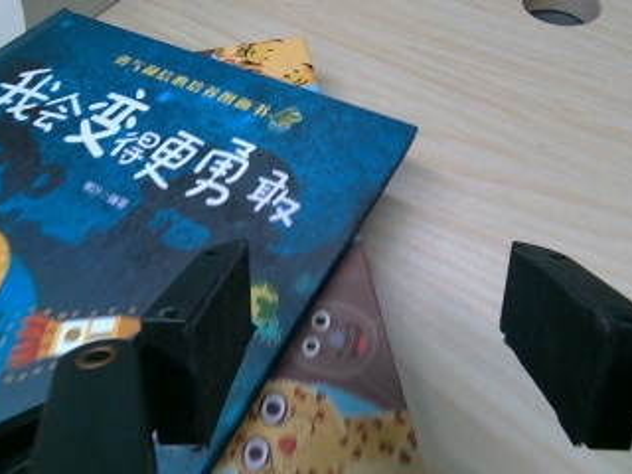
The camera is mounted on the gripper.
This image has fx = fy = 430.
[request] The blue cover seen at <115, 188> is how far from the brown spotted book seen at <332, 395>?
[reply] 11.6 centimeters
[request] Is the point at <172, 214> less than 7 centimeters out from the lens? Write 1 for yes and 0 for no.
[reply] 0
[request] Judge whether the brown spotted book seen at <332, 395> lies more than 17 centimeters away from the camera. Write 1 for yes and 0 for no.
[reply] 0
